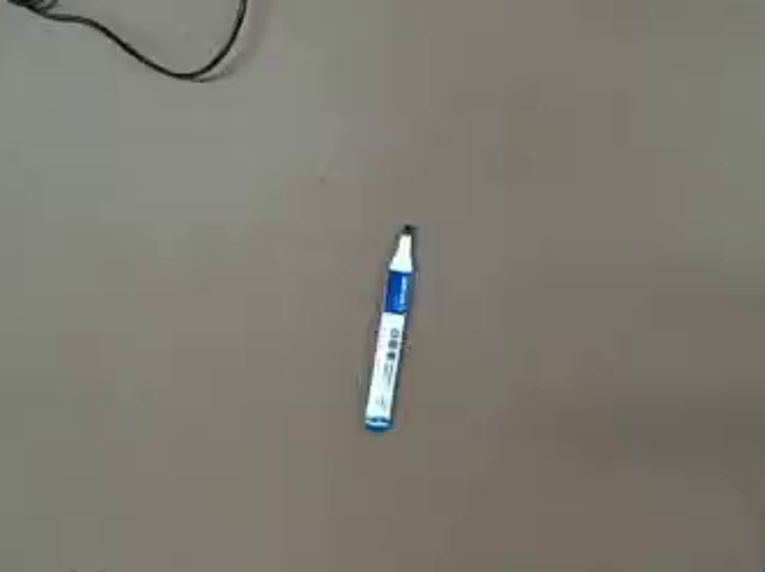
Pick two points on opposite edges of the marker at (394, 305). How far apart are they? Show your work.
Actual size ≈ 13.2 cm
Edge pixels: (377, 429), (406, 229)
Size in pixels = √((406 − 377)² + (429 − 229)²) = 202 px
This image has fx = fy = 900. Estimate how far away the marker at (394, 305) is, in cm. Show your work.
Distance = focal length × actual size / size in pixels = 900 × 13.2 / 202 = 58.8 cm
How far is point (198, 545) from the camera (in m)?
0.611
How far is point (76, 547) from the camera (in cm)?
61.5
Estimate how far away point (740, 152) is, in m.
0.569
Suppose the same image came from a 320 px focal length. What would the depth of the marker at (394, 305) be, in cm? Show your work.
Distance = focal length × actual size / size in pixels = 320 × 13.2 / 202 = 20.9 cm
